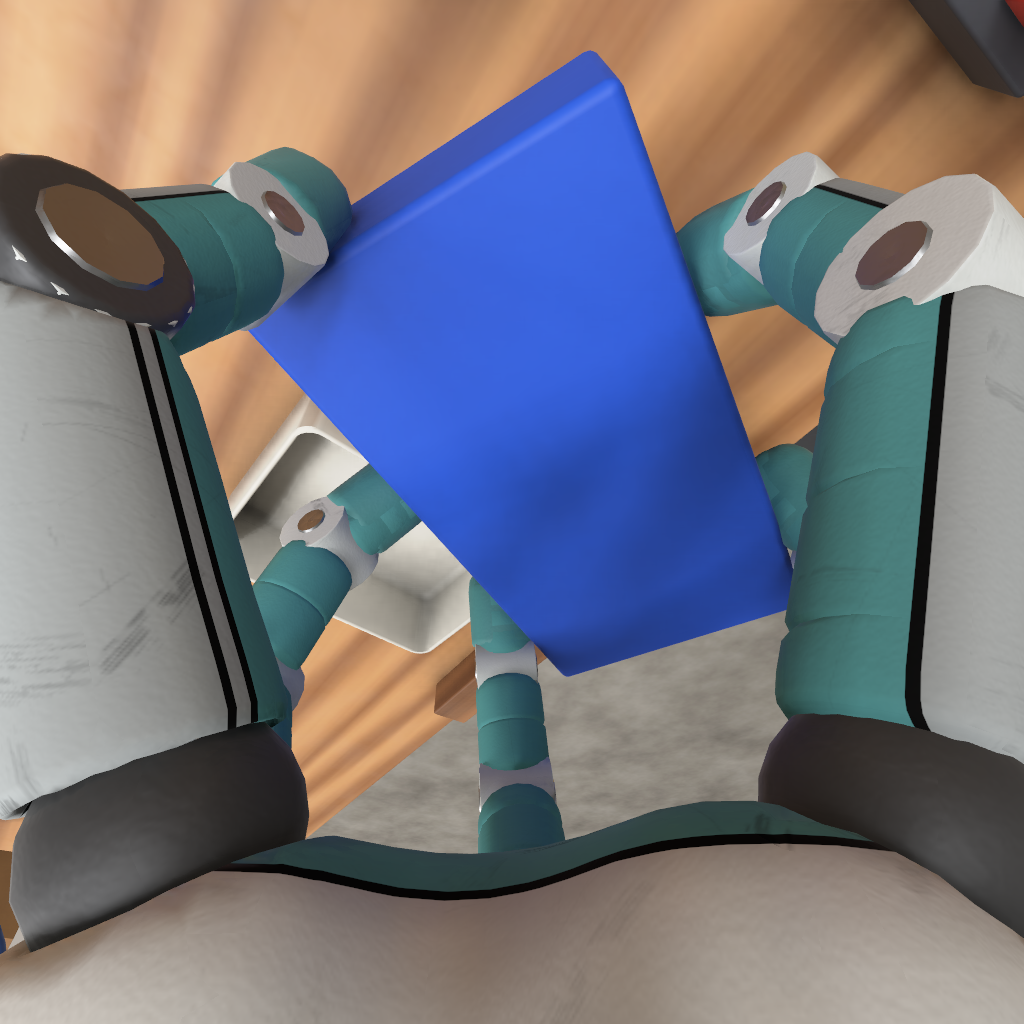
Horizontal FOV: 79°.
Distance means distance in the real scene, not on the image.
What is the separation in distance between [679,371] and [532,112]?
1.89 inches

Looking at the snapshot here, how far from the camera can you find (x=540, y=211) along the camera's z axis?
92mm

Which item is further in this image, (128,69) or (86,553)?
(128,69)

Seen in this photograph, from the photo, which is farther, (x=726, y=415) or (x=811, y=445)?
(x=811, y=445)

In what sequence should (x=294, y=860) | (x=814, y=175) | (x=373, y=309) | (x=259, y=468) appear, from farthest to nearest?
(x=259, y=468), (x=373, y=309), (x=814, y=175), (x=294, y=860)

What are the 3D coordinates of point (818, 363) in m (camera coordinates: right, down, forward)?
(0.157, -0.076, 0.314)

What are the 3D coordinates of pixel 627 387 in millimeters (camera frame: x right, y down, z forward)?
(21, -23, 114)

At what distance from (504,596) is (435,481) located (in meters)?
0.04

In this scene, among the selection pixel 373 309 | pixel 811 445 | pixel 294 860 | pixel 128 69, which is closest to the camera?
pixel 294 860

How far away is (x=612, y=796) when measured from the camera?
2.75m

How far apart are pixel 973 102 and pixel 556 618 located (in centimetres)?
26.1

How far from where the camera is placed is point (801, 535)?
2.21 inches

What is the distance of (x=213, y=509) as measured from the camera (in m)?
0.05

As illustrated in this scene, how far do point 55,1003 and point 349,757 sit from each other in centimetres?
63.3

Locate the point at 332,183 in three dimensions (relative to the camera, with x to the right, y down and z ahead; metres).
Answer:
(-0.029, -0.053, 0.100)

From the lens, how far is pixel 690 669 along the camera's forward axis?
2.05 metres

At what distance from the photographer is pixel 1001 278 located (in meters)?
0.05

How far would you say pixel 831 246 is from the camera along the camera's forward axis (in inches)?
2.72

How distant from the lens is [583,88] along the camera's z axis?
0.09 m

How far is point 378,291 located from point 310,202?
0.02 m

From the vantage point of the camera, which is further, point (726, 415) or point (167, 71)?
point (167, 71)

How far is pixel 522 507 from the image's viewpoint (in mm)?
134

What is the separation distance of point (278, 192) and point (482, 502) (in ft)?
0.22
